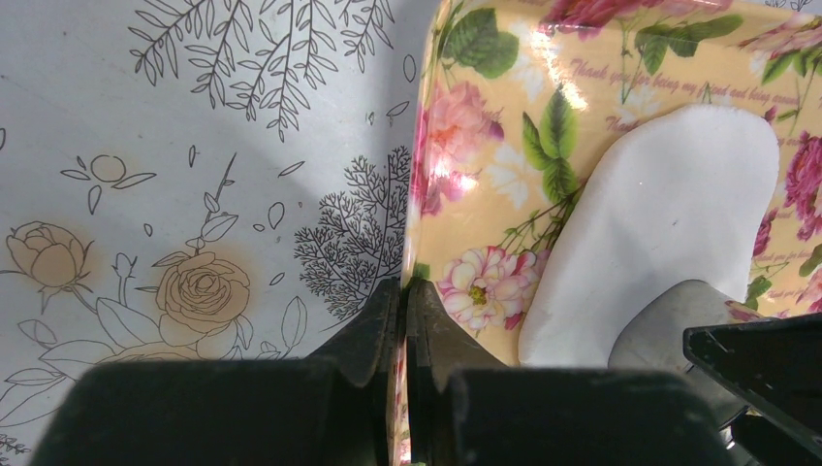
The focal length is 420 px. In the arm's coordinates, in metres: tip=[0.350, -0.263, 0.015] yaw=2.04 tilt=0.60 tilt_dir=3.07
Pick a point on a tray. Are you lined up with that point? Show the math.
Tray: pixel (552, 73)
Spot straight below the gripper: (404, 286)
Offset right in the picture ≈ 0.049 m
Offset up in the picture ≈ 0.073 m
Picture right, in the arm's axes = (cos(yaw), sin(yaw)) = (cos(2.04), sin(2.04)) = (-0.452, 0.892)
Picture up, in the arm's axes = (-sin(yaw), cos(yaw)) = (-0.892, -0.452)
Move = offset right × picture right + offset up × picture up = 0.049 × (-0.452, 0.892) + 0.073 × (-0.892, -0.452) = (-0.087, 0.011) m
Goal = tip + move = (0.350, -0.263) + (-0.087, 0.011) = (0.263, -0.252) m
Distance to move = √((-0.087)² + 0.011²) = 0.088 m
Lined up (within 0.02 m)? 0.088 ≥ 0.02, so no
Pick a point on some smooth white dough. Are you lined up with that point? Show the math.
Smooth white dough: pixel (666, 217)
Spot straight below the gripper: (404, 286)
Offset right in the picture ≈ 0.103 m
Offset up in the picture ≈ 0.020 m
Picture right, in the arm's axes = (cos(yaw), sin(yaw)) = (cos(2.04), sin(2.04)) = (-0.452, 0.892)
Picture up, in the arm's axes = (-sin(yaw), cos(yaw)) = (-0.892, -0.452)
Move = offset right × picture right + offset up × picture up = 0.103 × (-0.452, 0.892) + 0.020 × (-0.892, -0.452) = (-0.064, 0.083) m
Goal = tip + move = (0.350, -0.263) + (-0.064, 0.083) = (0.286, -0.180) m
Distance to move = √((-0.064)² + 0.083²) = 0.105 m
Lined up (within 0.02 m)? 0.105 ≥ 0.02, so no
